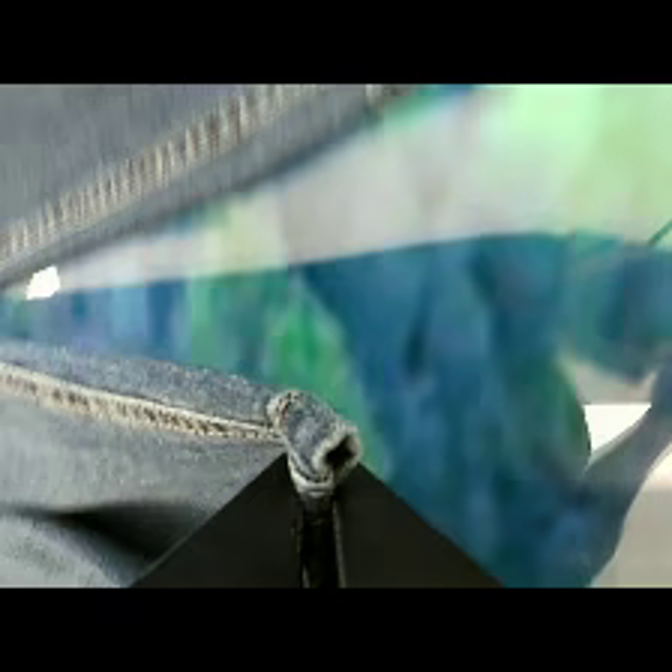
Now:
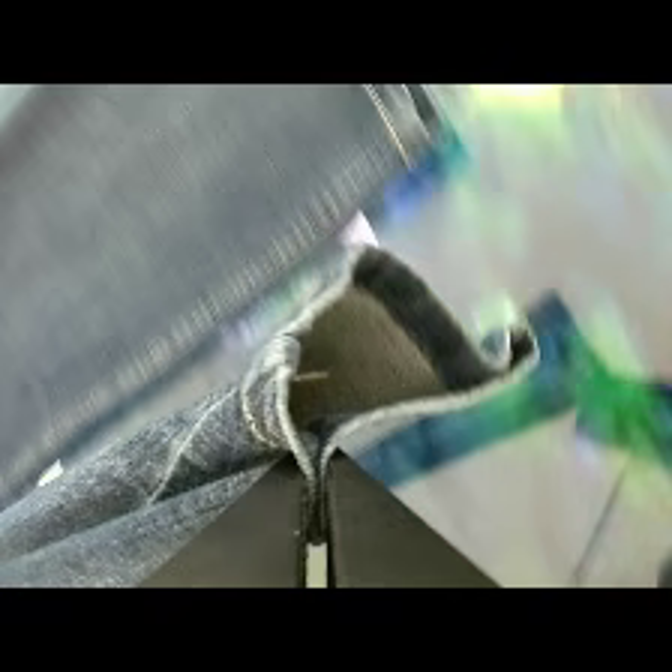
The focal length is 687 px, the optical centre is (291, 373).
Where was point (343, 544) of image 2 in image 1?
on the gripper
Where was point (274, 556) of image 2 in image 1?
on the gripper
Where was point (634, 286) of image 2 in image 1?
out of view
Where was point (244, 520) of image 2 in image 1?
on the gripper
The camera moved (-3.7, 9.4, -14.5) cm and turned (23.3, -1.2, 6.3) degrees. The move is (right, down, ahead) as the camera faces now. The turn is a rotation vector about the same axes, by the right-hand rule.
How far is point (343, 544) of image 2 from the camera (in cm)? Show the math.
Same point in image 1: it moves with the camera, so can't triangulate
Depth by eye ≈ 11.8 cm
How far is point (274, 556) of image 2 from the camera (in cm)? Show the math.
Same point in image 1: it moves with the camera, so can't triangulate
Depth by eye ≈ 11.0 cm
